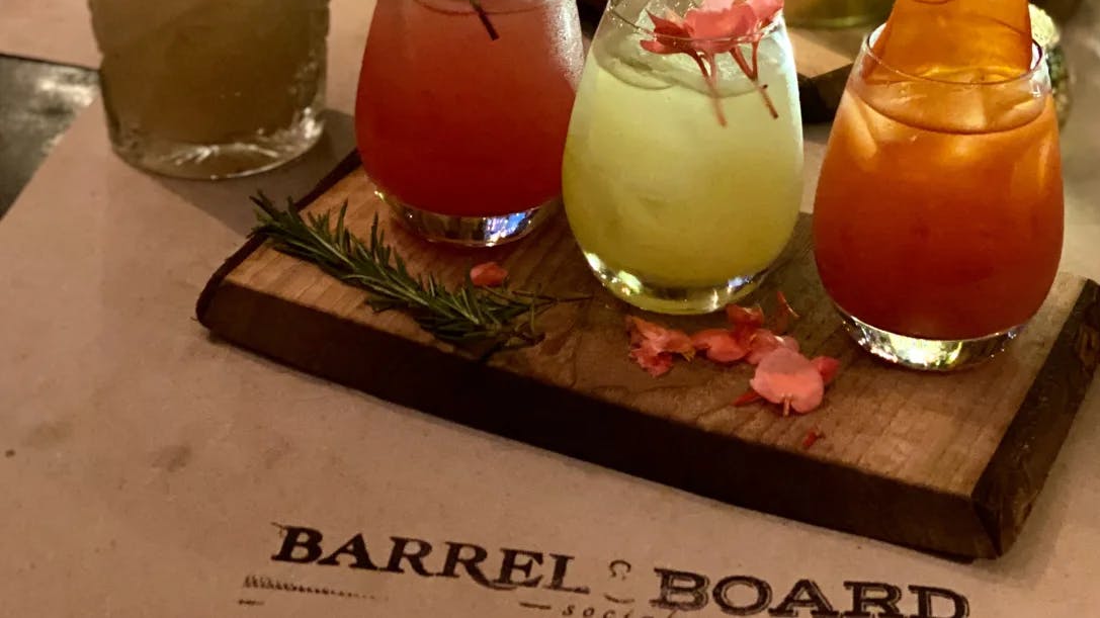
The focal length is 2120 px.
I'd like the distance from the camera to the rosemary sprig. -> around 24.3 in
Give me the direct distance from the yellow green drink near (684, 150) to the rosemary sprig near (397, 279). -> around 3.7 in
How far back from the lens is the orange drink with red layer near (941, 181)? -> around 22.8 in
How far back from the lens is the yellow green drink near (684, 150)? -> around 23.4 in
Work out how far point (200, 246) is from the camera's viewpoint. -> around 26.6 in
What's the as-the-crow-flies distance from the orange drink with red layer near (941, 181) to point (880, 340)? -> around 2.2 in
